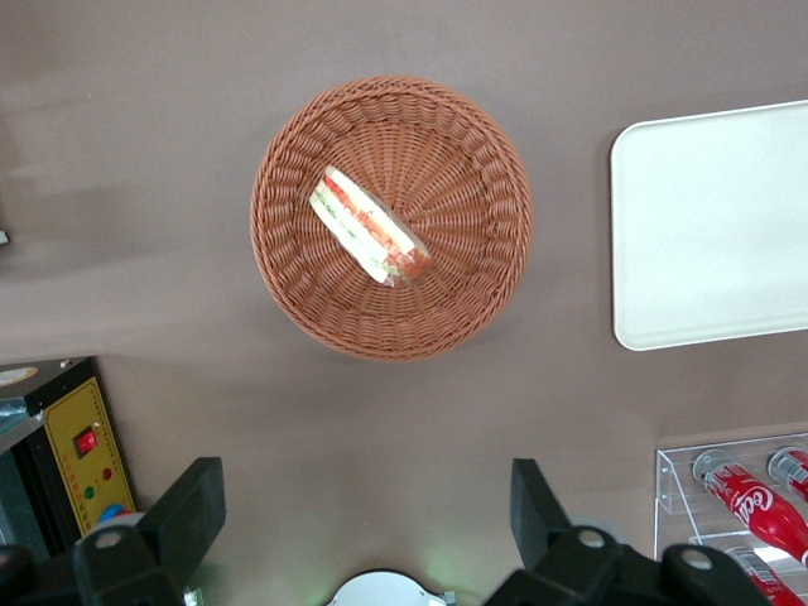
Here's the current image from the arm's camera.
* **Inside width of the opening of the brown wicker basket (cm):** 27
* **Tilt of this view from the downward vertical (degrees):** 15
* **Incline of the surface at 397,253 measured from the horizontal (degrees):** 24
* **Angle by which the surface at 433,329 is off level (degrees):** 55
